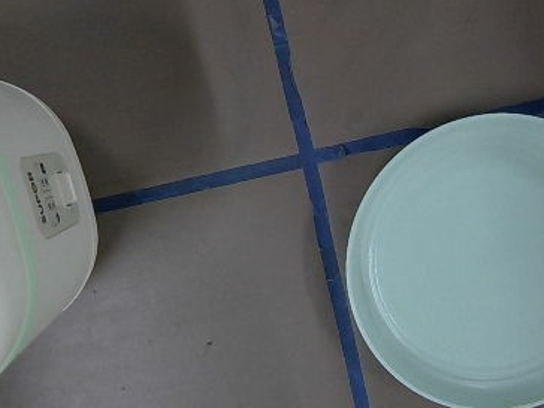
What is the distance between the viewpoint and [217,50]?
466 millimetres

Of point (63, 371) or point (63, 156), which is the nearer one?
point (63, 156)

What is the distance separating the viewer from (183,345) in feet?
1.622

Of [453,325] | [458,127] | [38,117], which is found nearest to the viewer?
[38,117]

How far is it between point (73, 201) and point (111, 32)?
0.125 metres

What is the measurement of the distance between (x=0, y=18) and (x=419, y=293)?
1.101 feet

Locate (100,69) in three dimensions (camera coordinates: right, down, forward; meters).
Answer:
(-0.114, -0.090, 0.471)

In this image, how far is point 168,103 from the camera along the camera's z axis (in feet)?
1.549

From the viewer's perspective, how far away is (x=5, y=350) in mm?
324

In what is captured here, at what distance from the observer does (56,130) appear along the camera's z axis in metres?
0.433

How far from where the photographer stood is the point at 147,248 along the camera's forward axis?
48.6cm

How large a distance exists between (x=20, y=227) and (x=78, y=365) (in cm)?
20.0

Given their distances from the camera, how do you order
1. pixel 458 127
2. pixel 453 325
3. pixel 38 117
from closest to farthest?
pixel 38 117 → pixel 458 127 → pixel 453 325

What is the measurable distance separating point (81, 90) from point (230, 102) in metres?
0.100

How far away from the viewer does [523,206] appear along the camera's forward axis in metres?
0.466

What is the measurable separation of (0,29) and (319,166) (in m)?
0.230

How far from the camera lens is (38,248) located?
345mm

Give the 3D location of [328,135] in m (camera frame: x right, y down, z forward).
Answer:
(0.038, -0.047, 0.471)

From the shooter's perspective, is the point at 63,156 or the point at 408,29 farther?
the point at 408,29

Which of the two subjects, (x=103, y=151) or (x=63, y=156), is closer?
(x=63, y=156)

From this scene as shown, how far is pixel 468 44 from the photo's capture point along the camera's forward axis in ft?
1.507

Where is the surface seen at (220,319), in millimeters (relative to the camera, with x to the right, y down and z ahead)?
(-36, 80, 491)

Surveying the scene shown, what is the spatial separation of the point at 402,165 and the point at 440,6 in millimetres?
110
